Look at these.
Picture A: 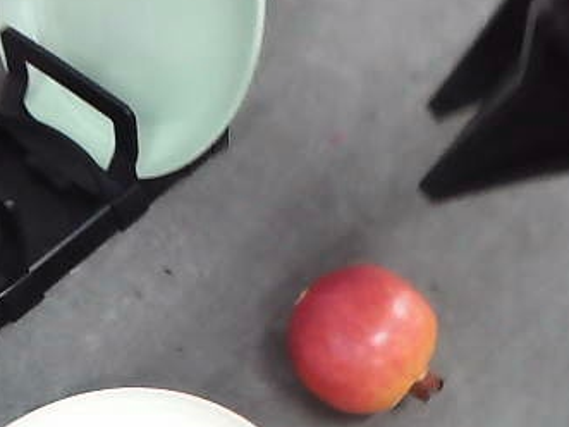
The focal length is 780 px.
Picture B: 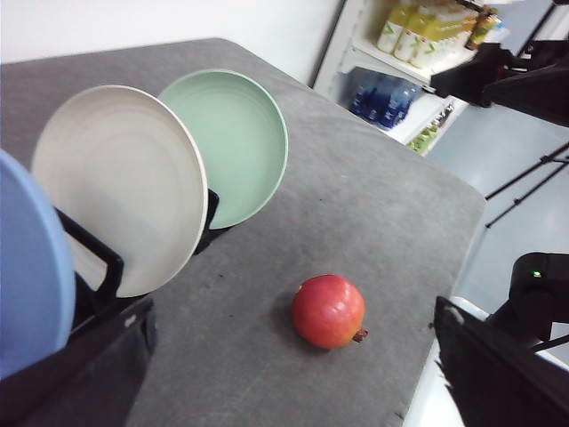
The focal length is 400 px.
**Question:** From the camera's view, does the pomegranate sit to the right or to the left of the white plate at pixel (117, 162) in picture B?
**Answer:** right

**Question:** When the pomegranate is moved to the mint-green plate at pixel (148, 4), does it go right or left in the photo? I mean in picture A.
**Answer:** left

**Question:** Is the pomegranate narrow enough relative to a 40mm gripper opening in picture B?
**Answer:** no

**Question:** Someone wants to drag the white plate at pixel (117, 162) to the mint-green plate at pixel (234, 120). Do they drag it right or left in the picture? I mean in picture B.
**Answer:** right

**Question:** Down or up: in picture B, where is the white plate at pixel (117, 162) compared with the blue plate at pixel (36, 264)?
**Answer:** up

